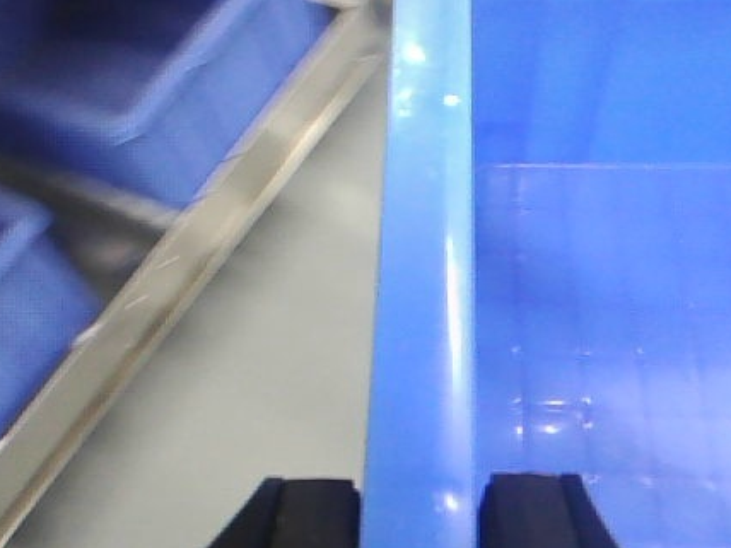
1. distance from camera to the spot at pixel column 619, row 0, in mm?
290 millimetres
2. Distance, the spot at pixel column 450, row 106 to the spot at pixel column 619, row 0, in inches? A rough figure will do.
7 inches
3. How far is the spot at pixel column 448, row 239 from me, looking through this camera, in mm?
111 millimetres
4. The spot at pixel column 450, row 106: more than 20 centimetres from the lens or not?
no
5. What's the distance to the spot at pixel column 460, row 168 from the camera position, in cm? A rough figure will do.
12 centimetres
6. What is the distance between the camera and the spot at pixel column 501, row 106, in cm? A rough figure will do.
33 centimetres
